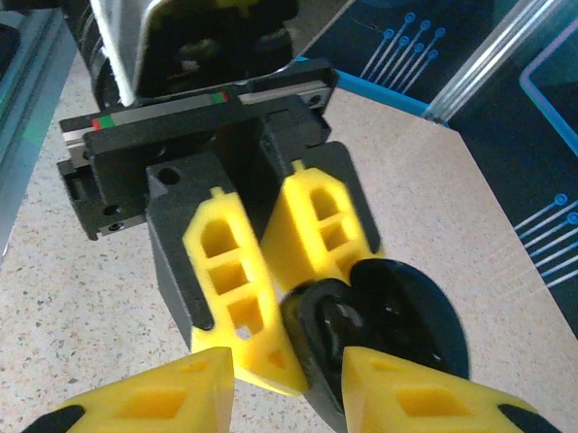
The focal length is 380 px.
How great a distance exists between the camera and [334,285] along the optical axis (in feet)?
0.344

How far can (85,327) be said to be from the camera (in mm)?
274

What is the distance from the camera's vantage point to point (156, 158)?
113 mm

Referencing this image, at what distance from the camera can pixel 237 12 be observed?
66 mm

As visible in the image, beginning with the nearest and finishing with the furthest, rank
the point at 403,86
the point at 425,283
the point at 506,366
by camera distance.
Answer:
1. the point at 425,283
2. the point at 506,366
3. the point at 403,86

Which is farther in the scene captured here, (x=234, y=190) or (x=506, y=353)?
(x=506, y=353)

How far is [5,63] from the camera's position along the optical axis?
38.2 centimetres

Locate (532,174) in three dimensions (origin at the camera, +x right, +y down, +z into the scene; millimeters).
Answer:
(420, -73, 659)

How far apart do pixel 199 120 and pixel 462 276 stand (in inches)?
19.44

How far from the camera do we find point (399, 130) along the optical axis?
0.696 m

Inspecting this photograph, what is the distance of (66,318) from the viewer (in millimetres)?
272

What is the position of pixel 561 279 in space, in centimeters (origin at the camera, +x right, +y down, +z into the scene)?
(42.0, 9.6, 58.5)

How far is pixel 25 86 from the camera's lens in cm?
38.5

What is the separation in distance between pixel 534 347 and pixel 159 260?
549mm

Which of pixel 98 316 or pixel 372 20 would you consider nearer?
pixel 98 316

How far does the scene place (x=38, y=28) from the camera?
0.441 m

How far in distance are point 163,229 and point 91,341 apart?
0.220 metres

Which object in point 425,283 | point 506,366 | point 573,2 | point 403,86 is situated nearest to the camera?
point 425,283

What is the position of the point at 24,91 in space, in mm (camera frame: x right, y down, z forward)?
(-269, -127, 381)

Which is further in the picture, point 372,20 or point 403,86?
point 403,86

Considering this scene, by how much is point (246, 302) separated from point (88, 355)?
0.218m

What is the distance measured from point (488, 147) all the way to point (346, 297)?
76.0 cm

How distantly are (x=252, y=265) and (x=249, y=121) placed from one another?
0.045m
